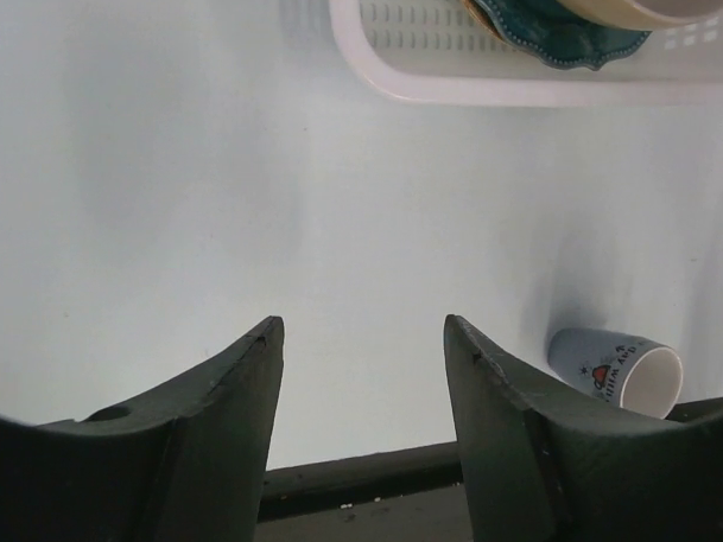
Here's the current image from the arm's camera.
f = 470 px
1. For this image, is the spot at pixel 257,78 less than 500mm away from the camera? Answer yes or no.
Yes
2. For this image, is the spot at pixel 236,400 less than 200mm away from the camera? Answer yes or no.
Yes
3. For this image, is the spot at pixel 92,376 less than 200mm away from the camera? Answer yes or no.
No
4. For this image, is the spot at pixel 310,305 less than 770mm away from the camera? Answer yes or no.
Yes
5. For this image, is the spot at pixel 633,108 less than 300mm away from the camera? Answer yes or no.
No
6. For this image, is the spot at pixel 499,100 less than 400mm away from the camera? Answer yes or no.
Yes
